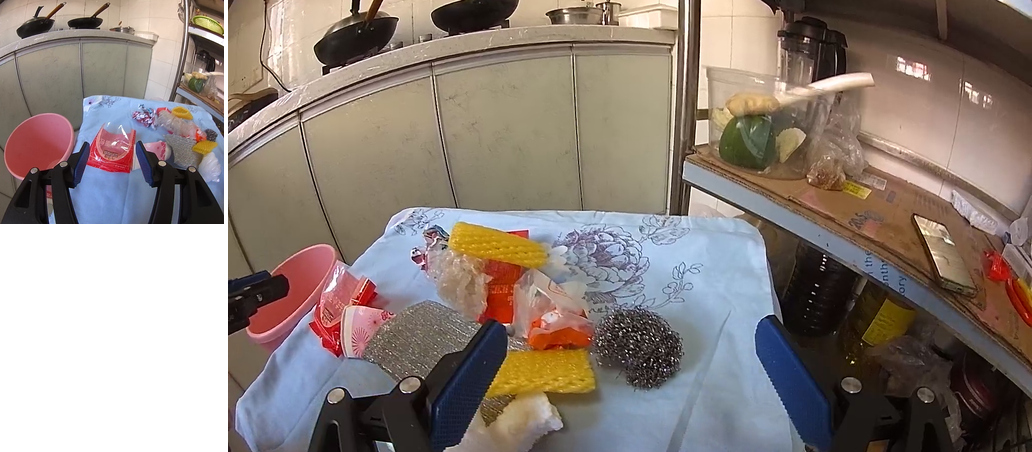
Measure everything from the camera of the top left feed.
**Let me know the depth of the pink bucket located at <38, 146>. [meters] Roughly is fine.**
0.31 meters

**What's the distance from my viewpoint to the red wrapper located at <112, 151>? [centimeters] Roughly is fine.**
19 centimeters

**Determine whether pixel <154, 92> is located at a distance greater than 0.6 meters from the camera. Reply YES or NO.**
YES

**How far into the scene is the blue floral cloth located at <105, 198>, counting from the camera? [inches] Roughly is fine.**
5 inches

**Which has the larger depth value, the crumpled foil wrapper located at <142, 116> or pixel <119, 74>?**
pixel <119, 74>

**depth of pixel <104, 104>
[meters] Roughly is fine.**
0.36 meters

